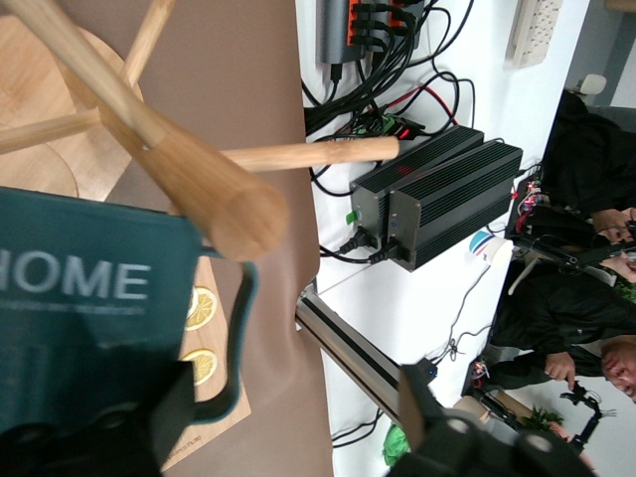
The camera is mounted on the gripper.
### in my own camera frame should I move up or down so I'm pointing straight at the cup at (89,299)
[A] down
[B] up
B

### Looking at the image, is the cup at (89,299) situated on the gripper's left or right?
[A] right
[B] left
B

